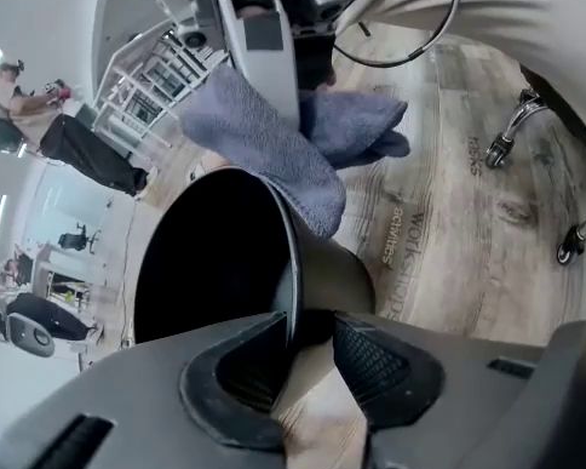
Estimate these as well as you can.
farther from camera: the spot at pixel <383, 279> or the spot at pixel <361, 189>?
The spot at pixel <361, 189>
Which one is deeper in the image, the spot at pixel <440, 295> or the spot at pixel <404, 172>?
The spot at pixel <404, 172>
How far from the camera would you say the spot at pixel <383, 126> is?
9.6 centimetres
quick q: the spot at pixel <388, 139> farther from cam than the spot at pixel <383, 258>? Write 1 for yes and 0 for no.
0
